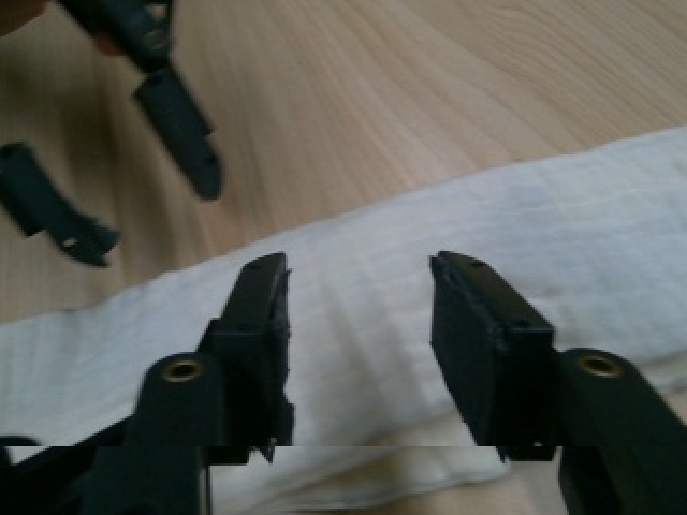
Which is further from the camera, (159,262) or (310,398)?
(159,262)

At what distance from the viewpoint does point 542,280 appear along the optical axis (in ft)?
0.504

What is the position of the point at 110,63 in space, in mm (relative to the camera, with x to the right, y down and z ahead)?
(-114, -95, 222)

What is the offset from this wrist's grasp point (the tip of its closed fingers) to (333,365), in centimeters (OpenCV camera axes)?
(-0.6, 2.6, 2.9)

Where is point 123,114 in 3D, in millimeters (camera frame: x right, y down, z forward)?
(-99, -64, 203)

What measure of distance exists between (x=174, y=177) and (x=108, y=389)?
0.085 m

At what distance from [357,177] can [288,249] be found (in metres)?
0.040

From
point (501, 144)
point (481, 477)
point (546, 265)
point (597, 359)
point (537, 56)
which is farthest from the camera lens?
point (537, 56)

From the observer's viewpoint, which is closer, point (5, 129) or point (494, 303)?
point (494, 303)

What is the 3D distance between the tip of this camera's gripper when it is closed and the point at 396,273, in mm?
46

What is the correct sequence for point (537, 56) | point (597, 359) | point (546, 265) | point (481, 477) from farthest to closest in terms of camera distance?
point (537, 56)
point (546, 265)
point (481, 477)
point (597, 359)

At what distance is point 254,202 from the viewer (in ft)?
0.575

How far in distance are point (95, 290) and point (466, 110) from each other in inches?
6.27

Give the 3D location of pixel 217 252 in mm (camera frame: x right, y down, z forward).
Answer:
(-45, -2, 165)

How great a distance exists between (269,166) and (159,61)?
0.184 ft

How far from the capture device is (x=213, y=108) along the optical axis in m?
0.202

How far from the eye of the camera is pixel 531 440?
0.073m

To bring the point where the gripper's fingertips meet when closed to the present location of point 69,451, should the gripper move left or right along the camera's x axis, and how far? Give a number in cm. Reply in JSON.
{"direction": "left", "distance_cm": 3.9}

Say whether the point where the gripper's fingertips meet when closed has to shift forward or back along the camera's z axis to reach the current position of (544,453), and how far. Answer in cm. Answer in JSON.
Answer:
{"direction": "back", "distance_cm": 4.0}

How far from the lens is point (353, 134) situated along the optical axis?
0.624ft

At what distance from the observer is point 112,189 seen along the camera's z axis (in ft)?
0.597

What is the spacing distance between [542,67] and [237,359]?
19.5 cm

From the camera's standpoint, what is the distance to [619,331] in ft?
0.474

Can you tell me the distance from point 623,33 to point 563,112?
6.1 cm

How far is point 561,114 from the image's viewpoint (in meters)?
0.190

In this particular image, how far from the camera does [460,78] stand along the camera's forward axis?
0.668 feet
